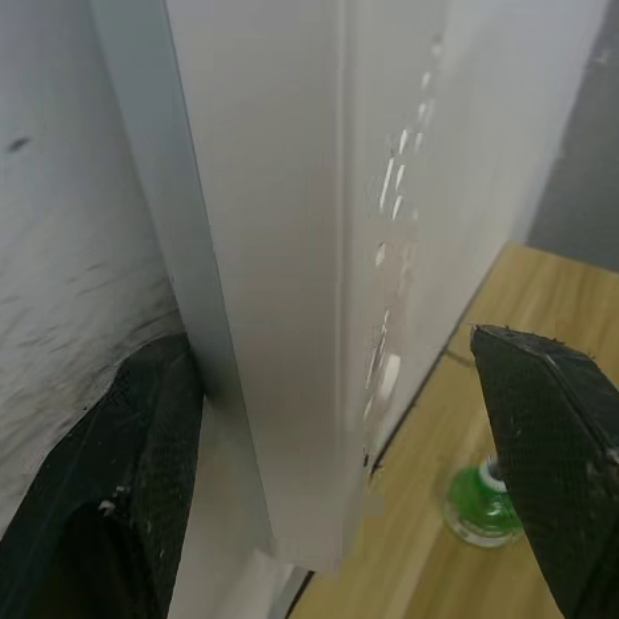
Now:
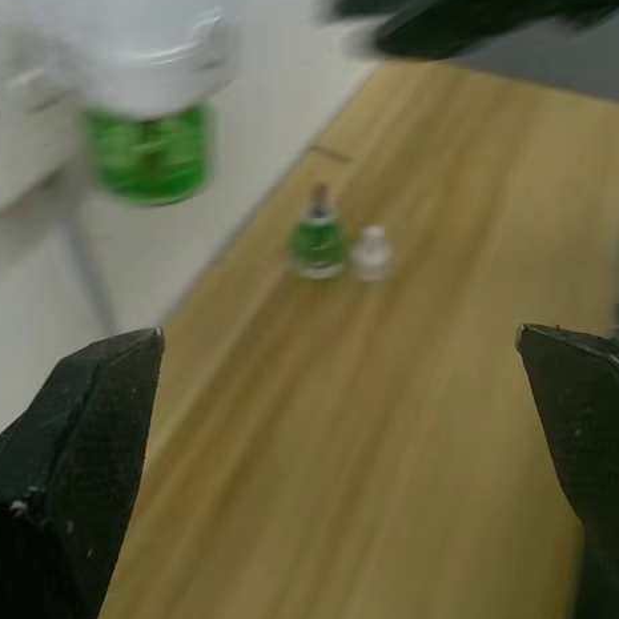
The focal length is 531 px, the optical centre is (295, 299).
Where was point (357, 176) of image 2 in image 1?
hidden
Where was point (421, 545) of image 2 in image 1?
out of view
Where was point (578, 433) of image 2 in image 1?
on the gripper
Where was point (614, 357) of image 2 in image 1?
on the gripper
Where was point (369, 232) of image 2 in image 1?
hidden
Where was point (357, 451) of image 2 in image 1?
out of view
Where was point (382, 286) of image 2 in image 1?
hidden
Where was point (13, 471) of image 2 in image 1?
on the gripper
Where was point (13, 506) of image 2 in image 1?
on the gripper
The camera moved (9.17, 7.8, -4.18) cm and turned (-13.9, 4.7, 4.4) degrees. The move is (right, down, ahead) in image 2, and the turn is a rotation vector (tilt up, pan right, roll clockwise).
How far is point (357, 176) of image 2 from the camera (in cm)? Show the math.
Match in image 1: hidden, so can't triangulate
Depth ≈ 51.0 cm
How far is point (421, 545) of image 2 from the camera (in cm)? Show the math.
Match in image 1: out of view, so can't triangulate
Depth ≈ 29.1 cm
